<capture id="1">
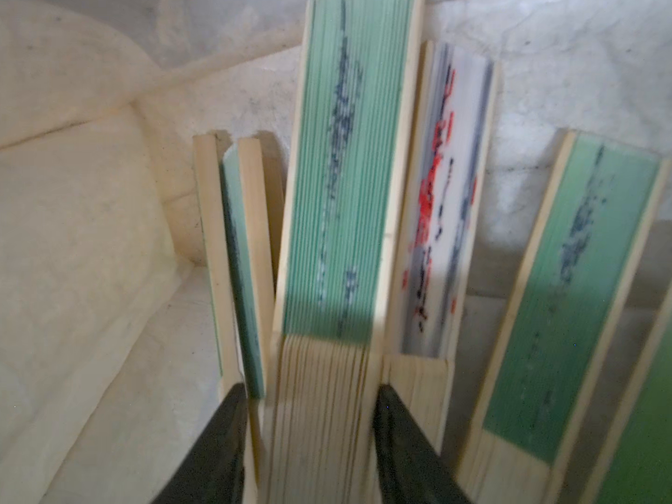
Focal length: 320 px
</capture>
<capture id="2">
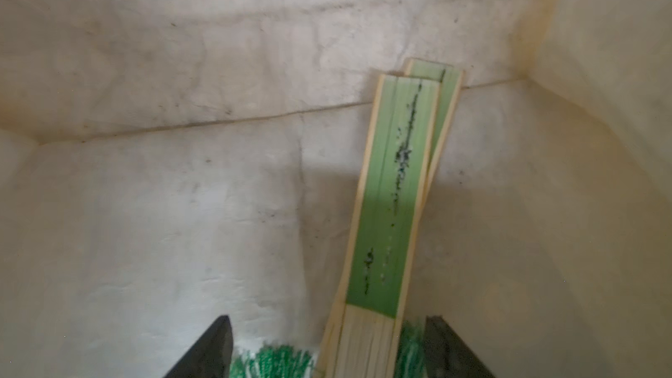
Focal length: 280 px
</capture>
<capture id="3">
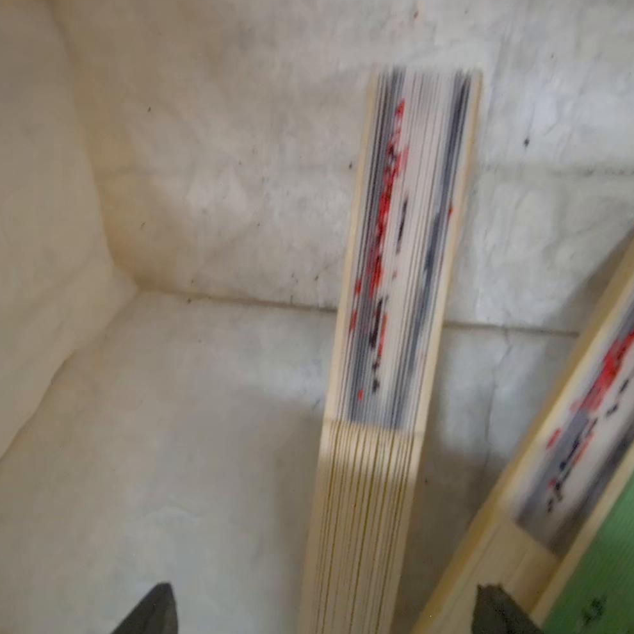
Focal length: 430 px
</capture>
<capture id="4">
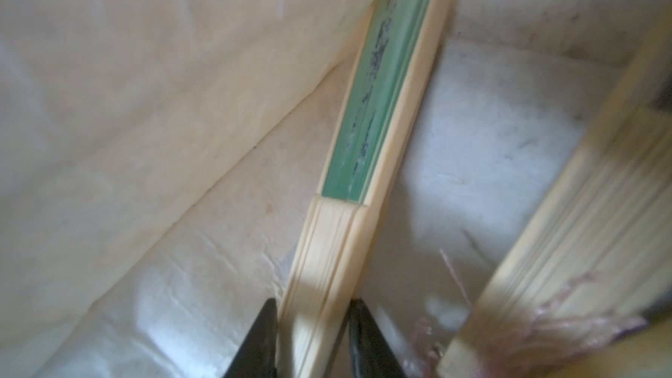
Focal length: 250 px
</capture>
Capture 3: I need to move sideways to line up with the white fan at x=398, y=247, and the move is 1.7 cm right.
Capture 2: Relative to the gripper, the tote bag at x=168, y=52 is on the left.
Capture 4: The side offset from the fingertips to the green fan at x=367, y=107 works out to 1.8 cm right.
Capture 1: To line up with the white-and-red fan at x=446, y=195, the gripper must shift right.
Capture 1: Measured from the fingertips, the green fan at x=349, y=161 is 6.9 cm away.
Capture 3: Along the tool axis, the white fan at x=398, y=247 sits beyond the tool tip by 6.9 cm.
